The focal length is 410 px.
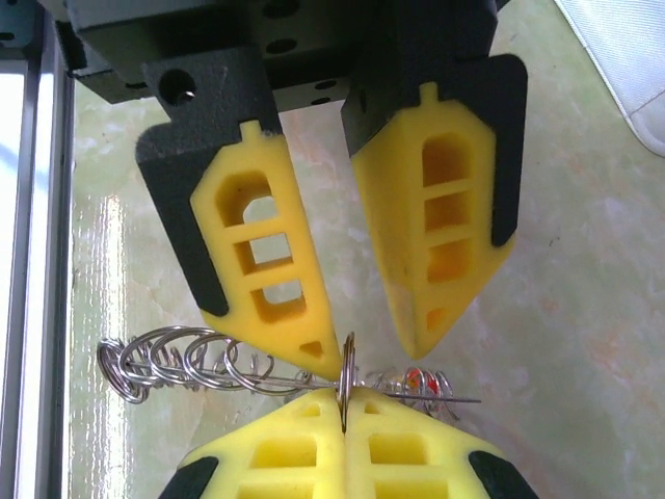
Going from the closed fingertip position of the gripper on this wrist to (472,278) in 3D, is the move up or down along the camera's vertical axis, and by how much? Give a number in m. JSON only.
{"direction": "up", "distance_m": 0.030}

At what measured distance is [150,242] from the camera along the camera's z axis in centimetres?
25.8

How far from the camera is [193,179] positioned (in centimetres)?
7.3

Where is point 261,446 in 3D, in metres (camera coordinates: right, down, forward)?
(-0.013, 0.034, 0.070)

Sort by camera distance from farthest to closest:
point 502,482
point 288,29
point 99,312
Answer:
point 99,312 → point 288,29 → point 502,482

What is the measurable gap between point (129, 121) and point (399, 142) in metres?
0.261

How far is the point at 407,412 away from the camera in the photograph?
77 mm

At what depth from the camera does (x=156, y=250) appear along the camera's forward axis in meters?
0.257

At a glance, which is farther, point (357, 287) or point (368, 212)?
point (357, 287)

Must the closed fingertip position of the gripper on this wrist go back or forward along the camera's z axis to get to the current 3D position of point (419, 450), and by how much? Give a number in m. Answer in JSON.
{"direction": "back", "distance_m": 0.022}

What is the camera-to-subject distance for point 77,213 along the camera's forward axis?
10.06 inches

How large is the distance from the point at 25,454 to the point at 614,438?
359 mm

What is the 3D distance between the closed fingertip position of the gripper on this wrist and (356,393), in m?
0.009

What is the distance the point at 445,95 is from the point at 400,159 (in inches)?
0.57

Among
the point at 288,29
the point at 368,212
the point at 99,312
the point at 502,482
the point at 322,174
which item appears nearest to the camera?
the point at 502,482

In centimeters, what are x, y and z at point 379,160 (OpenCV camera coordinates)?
(1.1, -2.2, 9.7)

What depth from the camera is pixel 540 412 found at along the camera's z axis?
26.6cm

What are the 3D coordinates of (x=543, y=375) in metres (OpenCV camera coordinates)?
(0.142, 0.085, 0.273)

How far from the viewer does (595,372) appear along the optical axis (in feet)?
0.918

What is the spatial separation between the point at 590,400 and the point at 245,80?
0.308m

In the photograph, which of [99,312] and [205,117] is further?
[99,312]

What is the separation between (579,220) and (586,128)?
8.9 centimetres

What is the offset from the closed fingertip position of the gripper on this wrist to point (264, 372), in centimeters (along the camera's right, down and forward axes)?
(-4.5, 3.8, 15.2)

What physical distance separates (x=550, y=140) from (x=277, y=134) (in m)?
0.327

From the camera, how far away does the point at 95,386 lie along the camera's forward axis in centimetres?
23.0

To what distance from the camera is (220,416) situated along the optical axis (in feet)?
0.773

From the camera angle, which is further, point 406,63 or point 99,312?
point 99,312
